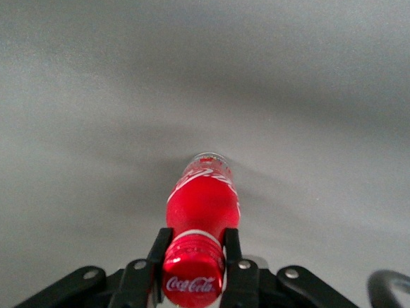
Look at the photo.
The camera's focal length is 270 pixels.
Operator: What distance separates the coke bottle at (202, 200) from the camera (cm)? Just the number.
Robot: 15.1
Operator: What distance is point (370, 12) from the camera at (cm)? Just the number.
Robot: 25.7
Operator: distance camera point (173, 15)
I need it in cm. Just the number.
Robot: 26.8
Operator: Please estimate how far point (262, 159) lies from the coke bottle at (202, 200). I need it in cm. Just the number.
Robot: 14.9
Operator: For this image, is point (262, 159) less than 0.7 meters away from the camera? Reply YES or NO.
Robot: YES
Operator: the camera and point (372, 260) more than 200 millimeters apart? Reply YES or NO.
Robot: YES
